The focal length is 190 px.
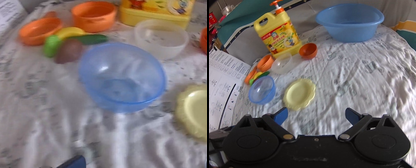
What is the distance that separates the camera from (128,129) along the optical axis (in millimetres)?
219

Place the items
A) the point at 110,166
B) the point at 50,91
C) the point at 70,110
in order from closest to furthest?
the point at 110,166, the point at 70,110, the point at 50,91

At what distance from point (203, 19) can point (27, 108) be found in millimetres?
423

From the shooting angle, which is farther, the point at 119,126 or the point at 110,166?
the point at 119,126

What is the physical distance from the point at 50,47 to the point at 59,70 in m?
0.047

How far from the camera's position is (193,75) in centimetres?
28.1

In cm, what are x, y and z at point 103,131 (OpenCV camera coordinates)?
(0.0, 5.6, 21.9)

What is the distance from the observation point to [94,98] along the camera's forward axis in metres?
0.214

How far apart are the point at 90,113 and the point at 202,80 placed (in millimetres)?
183

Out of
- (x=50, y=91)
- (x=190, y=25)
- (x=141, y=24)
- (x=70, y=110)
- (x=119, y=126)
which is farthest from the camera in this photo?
(x=190, y=25)

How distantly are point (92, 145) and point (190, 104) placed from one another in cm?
14.2

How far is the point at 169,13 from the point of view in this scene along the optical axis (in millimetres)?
350

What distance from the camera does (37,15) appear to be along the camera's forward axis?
0.448 metres

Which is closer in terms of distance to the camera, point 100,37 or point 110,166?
point 110,166

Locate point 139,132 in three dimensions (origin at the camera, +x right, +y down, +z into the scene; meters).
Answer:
(0.042, 0.058, 0.216)

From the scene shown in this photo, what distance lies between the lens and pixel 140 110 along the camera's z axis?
0.783 feet

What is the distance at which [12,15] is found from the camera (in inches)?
20.14

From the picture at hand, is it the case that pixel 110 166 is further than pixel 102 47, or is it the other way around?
pixel 102 47

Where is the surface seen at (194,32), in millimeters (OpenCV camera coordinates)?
(193, -120, 372)

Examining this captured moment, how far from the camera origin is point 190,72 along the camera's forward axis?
0.286 metres

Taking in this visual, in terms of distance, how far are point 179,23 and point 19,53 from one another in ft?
1.070

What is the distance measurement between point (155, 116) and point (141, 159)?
0.206ft

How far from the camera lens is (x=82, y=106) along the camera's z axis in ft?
0.814
